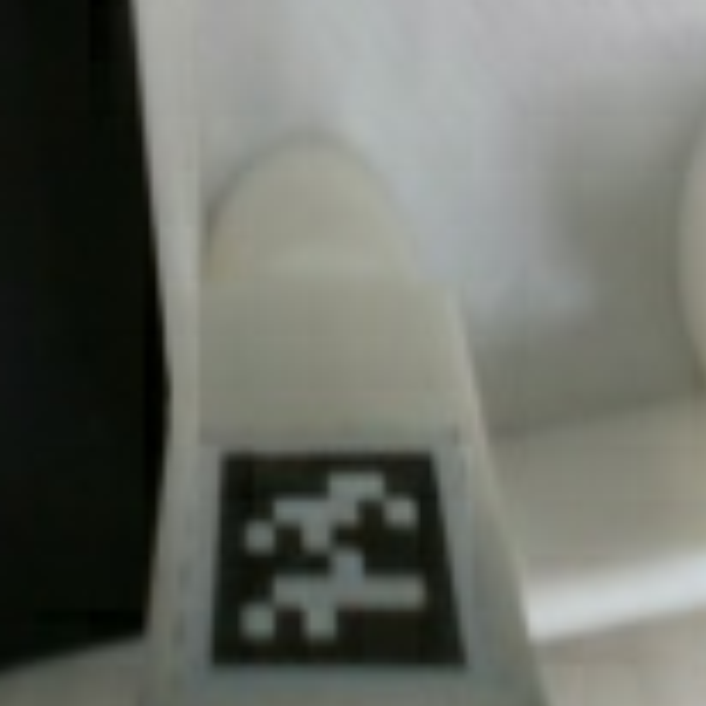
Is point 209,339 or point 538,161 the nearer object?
point 209,339

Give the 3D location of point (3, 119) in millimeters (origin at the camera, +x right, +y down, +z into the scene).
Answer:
(-47, -18, 143)

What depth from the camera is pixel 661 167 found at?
5.91 inches

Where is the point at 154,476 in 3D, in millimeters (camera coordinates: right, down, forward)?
(-29, 10, 155)

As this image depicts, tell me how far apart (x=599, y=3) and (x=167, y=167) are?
61 mm

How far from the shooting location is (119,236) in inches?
5.83

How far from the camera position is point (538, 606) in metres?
0.134

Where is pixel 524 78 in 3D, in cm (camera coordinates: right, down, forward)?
(2.3, -2.1, 14.6)

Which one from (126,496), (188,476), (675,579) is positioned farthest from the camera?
(126,496)

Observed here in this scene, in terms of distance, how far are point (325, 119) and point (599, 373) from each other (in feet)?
0.144

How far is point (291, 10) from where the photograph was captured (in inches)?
5.55

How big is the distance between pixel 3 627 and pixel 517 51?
0.288 feet

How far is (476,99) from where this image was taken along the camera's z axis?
0.479 ft

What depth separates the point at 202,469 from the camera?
0.273 ft

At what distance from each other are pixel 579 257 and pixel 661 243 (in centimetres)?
1.1

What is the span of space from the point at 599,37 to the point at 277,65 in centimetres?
4.3

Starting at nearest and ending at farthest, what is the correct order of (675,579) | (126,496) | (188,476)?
(188,476) < (675,579) < (126,496)

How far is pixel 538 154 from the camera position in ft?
0.486

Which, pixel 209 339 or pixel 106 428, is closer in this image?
pixel 209 339

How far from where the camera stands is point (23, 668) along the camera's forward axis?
6.30 inches

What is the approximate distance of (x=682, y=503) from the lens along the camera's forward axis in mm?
141

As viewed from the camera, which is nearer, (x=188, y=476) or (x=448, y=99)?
(x=188, y=476)
